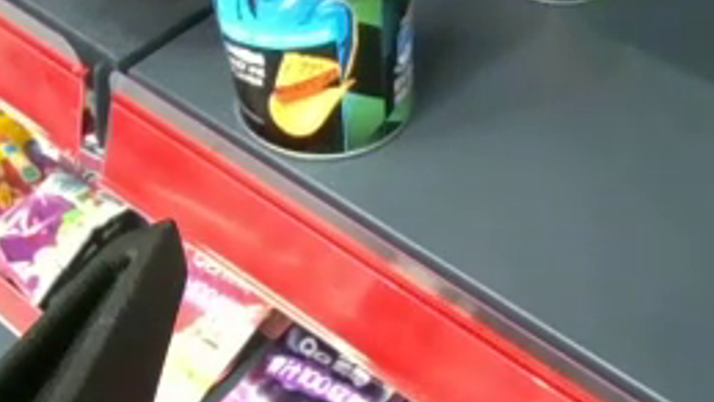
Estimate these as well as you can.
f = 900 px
Estimate, in the real 3D scene, the distance from the point at <588, 158> to the point at <343, 271>. (Unit: centimeters)
9.6 centimetres

Looking at this photo, what's the depth of the point at <343, 271>, in centimeters?
30.5 centimetres

I'd like to know the distance between the point at <359, 298> and the point at <428, 191>. (Unit: centimeters)
4.4 centimetres

Estimate depth: the point at <6, 152>. (Unit: centimeters)
91.4 centimetres

In terms of distance to the camera, which is greater: the point at <428, 191> or the point at <75, 188>?
the point at <75, 188>

Taking depth into account, what's the distance between the point at <75, 188> and the point at <687, 329>, in centimeters?
69.0 centimetres

